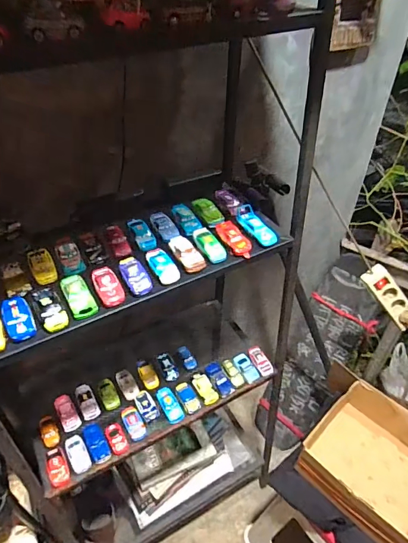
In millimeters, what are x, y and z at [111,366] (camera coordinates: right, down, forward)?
(-227, 233, 952)

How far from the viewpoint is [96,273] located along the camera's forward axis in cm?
62.1

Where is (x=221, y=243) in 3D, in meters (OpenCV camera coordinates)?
(0.031, -0.050, 0.680)

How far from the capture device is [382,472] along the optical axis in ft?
3.04

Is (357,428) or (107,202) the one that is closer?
(107,202)

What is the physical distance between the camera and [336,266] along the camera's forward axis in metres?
1.36

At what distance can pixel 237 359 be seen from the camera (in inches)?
36.87

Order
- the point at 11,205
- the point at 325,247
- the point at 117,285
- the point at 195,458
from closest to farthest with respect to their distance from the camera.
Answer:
1. the point at 117,285
2. the point at 11,205
3. the point at 195,458
4. the point at 325,247

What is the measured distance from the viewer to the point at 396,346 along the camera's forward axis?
1.46 m

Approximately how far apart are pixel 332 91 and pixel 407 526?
100.0 cm

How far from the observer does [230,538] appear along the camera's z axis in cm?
126.7

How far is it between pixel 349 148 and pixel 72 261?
809mm

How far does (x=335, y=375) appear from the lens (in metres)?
1.09

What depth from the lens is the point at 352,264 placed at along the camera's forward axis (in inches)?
51.93

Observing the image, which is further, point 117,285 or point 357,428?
point 357,428

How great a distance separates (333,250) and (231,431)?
69.5 centimetres

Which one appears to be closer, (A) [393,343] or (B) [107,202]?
(B) [107,202]

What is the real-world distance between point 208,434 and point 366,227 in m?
0.84

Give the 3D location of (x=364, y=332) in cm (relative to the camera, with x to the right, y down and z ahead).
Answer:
(55.6, 21.4, 134.2)

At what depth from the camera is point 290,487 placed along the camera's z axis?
36.09 inches

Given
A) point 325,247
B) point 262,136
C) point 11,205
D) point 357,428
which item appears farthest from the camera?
point 325,247

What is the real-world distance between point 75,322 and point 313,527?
0.75m

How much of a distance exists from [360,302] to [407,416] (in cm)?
47.0
